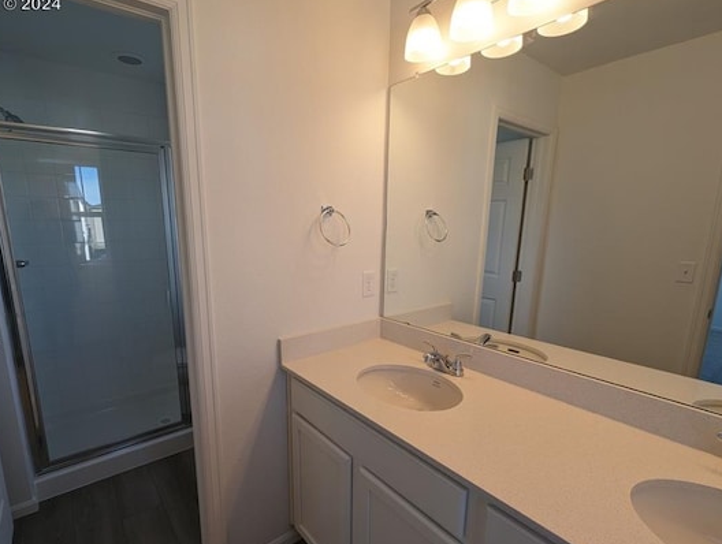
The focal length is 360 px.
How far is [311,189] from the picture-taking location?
57.0 inches

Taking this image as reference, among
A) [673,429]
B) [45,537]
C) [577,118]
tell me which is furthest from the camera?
[45,537]

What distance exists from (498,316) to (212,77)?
1357mm

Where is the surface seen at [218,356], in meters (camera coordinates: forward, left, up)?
(1.26, 0.53, -0.31)

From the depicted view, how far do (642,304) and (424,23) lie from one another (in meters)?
1.23

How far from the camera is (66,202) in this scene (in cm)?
217

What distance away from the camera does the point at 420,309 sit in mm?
1735

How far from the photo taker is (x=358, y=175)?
1607 millimetres

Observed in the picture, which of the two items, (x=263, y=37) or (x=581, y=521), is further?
(x=263, y=37)

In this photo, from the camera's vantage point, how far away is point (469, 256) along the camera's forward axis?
1.62 meters

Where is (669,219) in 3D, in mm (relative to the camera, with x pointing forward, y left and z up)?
(1105, -860, 142)

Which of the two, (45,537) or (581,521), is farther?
(45,537)

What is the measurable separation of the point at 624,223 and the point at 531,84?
57 cm

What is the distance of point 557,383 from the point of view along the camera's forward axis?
4.00ft

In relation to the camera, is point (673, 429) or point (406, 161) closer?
point (673, 429)

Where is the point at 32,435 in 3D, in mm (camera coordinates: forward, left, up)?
(1752, 1792, -890)

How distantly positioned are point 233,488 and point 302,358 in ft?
1.90

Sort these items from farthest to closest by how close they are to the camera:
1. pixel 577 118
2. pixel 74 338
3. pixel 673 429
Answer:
pixel 74 338, pixel 577 118, pixel 673 429

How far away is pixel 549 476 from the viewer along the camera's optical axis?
0.82m

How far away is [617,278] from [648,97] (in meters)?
0.52

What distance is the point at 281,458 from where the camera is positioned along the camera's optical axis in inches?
58.4

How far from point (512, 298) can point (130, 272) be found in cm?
246

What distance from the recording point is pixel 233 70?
48.0 inches
